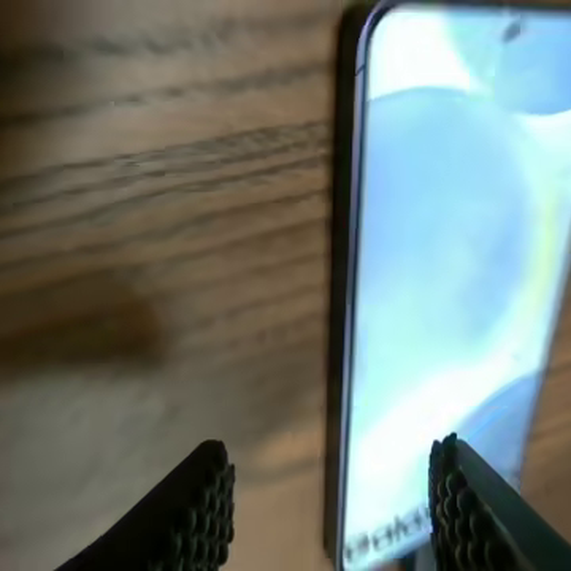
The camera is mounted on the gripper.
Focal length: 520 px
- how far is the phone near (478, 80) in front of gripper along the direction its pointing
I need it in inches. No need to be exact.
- 2 in
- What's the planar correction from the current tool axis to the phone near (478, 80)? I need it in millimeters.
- Right 34 mm and up 64 mm
